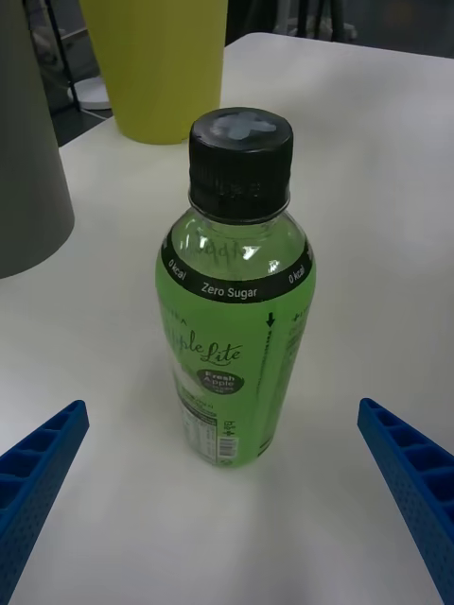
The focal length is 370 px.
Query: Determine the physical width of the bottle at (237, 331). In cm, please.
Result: Maybe 5.9 cm.
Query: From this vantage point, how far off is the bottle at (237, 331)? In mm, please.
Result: Its depth is about 128 mm.
